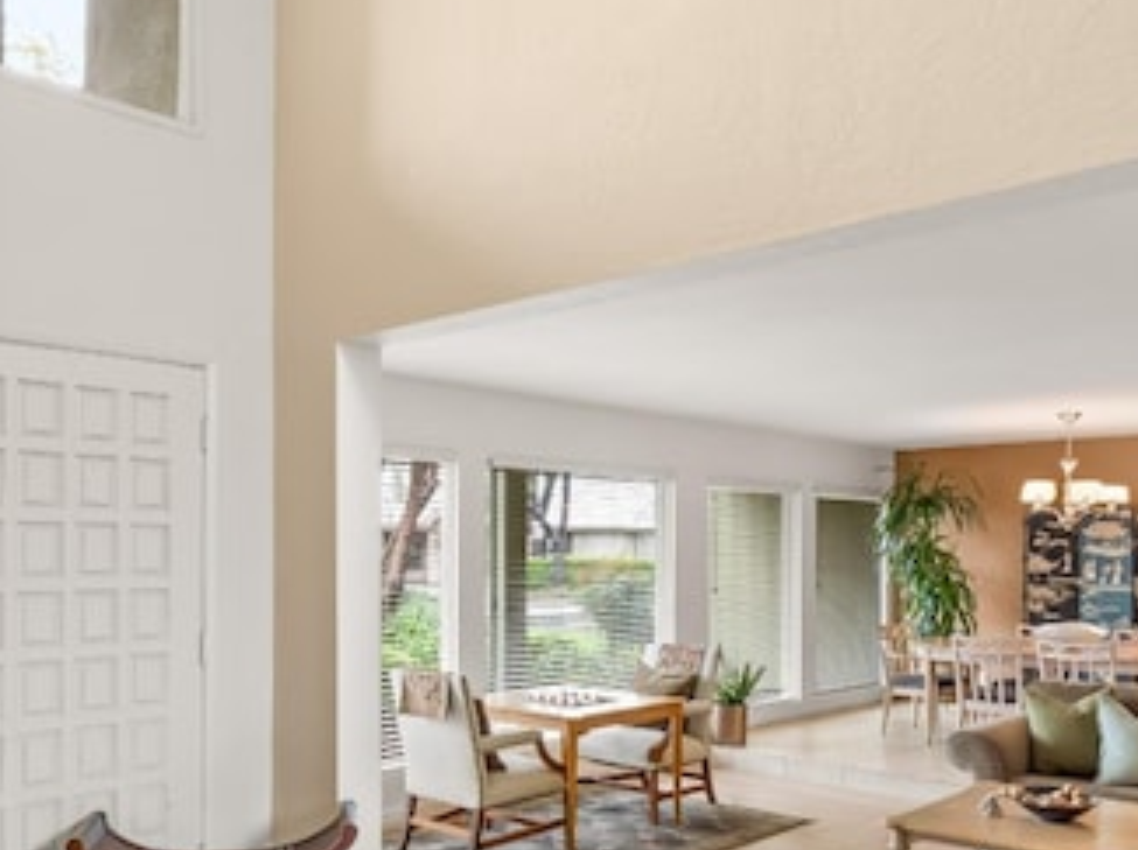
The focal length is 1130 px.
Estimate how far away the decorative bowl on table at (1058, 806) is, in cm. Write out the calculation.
Opposite edges: (1017, 804), (1094, 804)
Physical size: about 29.2 cm
Size in pixels = 1094 - 1017 = 77 px
Distance from the camera = focal length * physical size / size in pixels = 1130 * 29.2 / 77 = 428.5 cm
